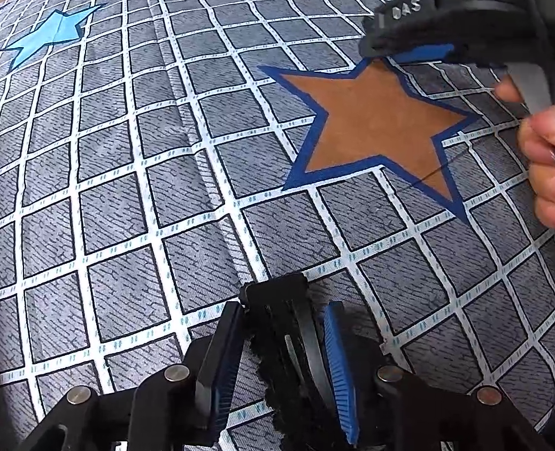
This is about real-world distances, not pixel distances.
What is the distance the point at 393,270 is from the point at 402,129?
96 mm

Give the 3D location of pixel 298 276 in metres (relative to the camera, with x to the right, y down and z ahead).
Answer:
(0.008, 0.020, 0.128)

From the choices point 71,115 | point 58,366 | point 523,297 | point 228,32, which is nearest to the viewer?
point 58,366

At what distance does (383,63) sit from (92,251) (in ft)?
0.77

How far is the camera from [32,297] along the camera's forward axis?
12.4 centimetres

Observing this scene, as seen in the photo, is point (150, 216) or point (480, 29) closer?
point (480, 29)

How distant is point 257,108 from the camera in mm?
188

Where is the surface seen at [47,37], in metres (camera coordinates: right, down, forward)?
(-0.237, -0.192, 0.236)

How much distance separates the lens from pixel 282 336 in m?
0.12

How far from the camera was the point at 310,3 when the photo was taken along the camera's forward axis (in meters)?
0.27

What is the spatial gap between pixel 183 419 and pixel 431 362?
109 millimetres

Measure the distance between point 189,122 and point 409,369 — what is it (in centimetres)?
17.1

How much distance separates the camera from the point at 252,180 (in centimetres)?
16.1

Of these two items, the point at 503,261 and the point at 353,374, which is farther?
the point at 503,261

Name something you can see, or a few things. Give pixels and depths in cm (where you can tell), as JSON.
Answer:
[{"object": "brown star", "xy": [377, 123], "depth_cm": 19.0}, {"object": "black lace hair clip", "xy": [297, 374]}]

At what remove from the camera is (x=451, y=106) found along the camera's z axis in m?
0.21

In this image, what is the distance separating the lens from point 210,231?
147mm

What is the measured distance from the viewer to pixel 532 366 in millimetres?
121
